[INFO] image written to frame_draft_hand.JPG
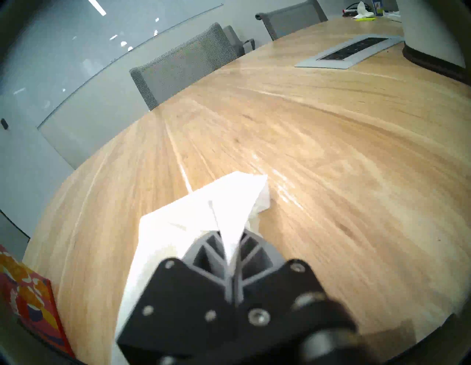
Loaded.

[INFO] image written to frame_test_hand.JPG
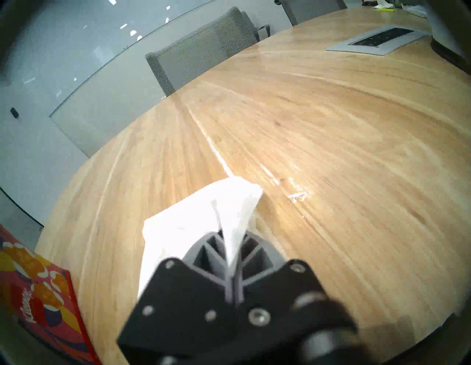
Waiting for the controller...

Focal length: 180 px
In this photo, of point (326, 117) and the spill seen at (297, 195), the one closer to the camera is the spill seen at (297, 195).
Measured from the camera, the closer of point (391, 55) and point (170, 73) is point (391, 55).
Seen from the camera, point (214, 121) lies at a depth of 0.267 metres.
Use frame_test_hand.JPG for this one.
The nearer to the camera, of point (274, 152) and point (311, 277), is point (311, 277).
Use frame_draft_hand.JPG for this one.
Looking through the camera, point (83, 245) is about 0.192 metres away.
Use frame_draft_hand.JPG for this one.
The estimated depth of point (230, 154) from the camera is 0.192 metres.
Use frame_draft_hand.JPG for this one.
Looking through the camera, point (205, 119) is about 0.303 metres away.
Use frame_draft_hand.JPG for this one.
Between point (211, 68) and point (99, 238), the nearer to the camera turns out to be point (99, 238).
